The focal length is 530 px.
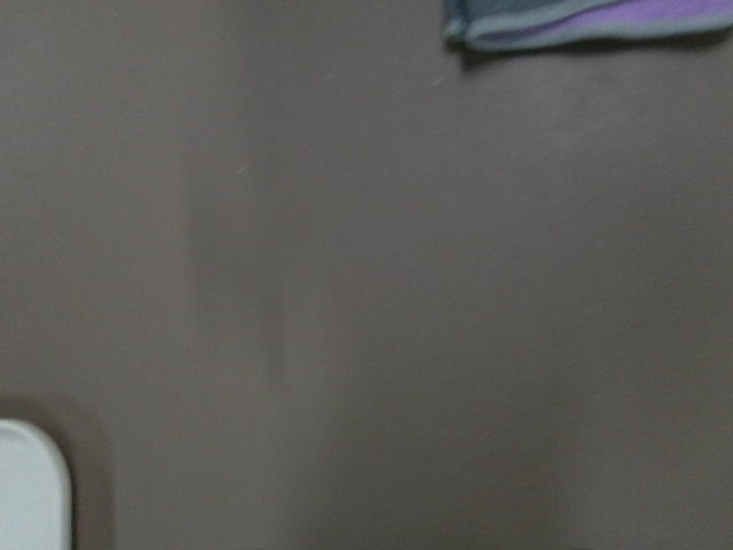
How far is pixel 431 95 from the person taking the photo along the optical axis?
231 millimetres

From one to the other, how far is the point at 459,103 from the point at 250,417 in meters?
0.17

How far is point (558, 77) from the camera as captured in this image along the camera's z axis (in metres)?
0.22

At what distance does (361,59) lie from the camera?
0.780ft

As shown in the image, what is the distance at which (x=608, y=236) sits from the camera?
0.21m

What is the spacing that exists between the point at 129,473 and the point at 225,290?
3.85 inches

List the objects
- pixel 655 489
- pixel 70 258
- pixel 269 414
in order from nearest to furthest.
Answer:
1. pixel 655 489
2. pixel 269 414
3. pixel 70 258

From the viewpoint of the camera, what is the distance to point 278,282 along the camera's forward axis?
24.0cm

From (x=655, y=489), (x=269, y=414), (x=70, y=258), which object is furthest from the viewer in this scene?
(x=70, y=258)

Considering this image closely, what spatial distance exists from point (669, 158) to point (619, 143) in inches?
0.78

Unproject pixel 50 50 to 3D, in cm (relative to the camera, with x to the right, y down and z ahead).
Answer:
(-16.3, -11.4, 27.0)

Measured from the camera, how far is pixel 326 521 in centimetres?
23.0

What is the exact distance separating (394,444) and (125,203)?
17.1 centimetres

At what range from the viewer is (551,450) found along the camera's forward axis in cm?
21.4

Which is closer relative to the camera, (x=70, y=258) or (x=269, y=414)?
(x=269, y=414)

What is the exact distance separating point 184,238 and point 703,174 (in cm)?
22.4

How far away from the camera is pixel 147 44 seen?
260 mm

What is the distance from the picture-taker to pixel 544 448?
0.21 meters

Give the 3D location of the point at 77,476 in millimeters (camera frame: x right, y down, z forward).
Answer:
(-140, 97, 254)

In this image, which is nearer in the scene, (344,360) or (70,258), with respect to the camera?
(344,360)

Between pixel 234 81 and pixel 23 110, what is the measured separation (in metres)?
0.12

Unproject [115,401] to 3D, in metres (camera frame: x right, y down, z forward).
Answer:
(-0.121, 0.061, 0.253)

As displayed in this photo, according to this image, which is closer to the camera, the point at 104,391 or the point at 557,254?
the point at 557,254
